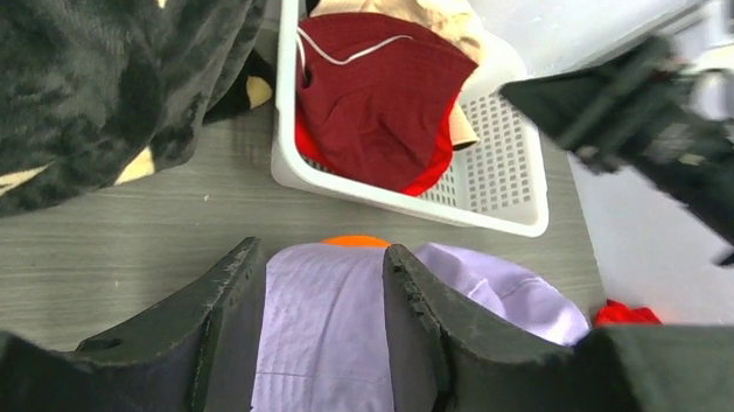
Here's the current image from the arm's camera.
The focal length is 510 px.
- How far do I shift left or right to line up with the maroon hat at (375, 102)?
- 56 mm right.
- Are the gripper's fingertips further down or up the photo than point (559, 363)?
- Up.
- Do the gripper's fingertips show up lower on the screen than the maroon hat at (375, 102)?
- Yes.
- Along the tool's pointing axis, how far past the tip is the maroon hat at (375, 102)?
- 368 mm.
